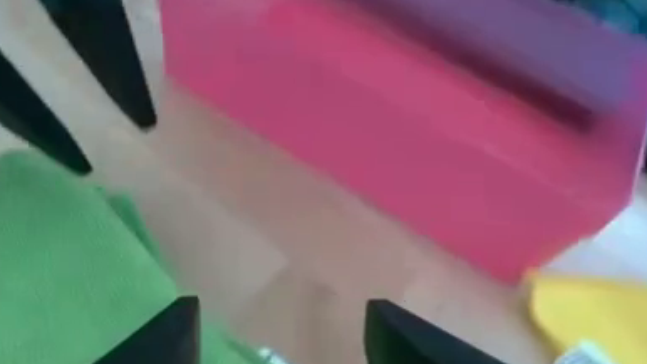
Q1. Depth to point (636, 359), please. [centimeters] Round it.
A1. About 26 cm.

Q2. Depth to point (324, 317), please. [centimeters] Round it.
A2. About 24 cm.

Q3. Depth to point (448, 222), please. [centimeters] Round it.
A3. About 28 cm.

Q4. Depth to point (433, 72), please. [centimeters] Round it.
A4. About 41 cm.

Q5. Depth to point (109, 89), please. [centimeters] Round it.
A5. About 18 cm.

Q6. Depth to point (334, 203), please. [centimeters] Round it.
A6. About 29 cm.

